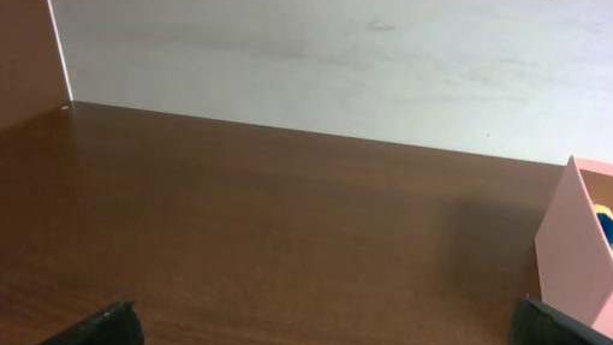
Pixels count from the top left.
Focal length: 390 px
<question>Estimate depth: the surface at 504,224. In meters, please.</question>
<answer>Approximately 0.434 meters</answer>
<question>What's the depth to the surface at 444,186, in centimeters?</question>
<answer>Approximately 50.1 centimeters</answer>
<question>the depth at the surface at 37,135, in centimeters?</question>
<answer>Approximately 58.2 centimeters</answer>
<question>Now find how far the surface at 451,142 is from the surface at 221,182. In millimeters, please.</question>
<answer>Approximately 356 millimeters</answer>
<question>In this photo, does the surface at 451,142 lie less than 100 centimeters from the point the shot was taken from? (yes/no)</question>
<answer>Yes</answer>
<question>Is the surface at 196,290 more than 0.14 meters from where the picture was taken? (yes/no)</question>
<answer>Yes</answer>
